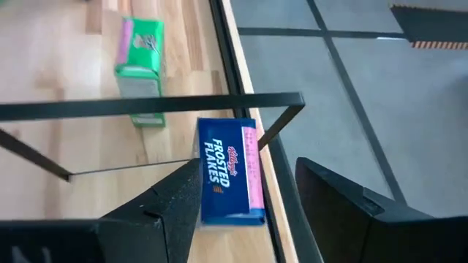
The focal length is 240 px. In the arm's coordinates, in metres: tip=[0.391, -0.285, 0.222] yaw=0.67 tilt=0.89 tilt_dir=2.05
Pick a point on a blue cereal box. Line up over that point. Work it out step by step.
Blue cereal box: at (227, 172)
Going straight down, the gripper lands at: (232, 193)
Error right in the picture ≈ -0.004 m
Error up in the picture ≈ 0.013 m
Picture right, in the arm's axes = (cos(yaw), sin(yaw)) = (cos(0.67), sin(0.67)) = (0.784, 0.621)
Picture up, in the arm's axes = (-sin(yaw), cos(yaw)) = (-0.621, 0.784)
Move = error right * picture right + error up * picture up = -0.004 * (0.784, 0.621) + 0.013 * (-0.621, 0.784) = (-0.011, 0.008) m
New position = tip + move = (0.391, -0.285) + (-0.011, 0.008) = (0.380, -0.277) m
Length of the move = sqrt((-0.011)^2 + 0.008^2) = 0.014 m
Lined up already (within 0.02 m)? 0.014 < 0.02, so yes
